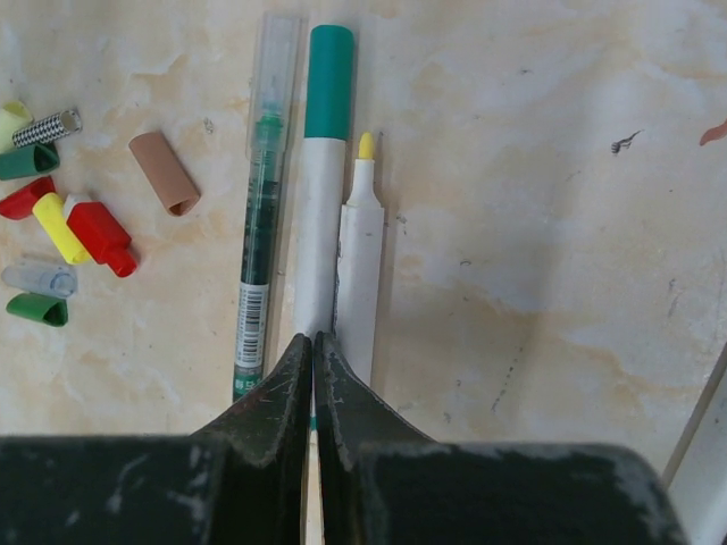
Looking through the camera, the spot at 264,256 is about 15.9 centimeters away.
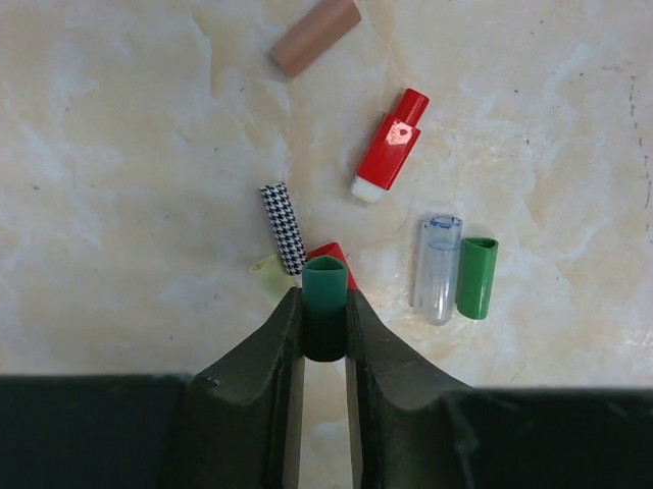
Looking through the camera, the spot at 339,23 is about 14.1 centimeters away.
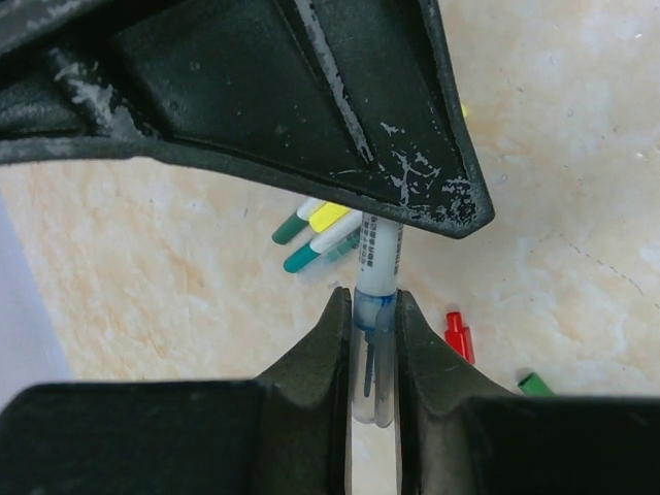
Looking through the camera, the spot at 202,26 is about 8.1 centimeters away.
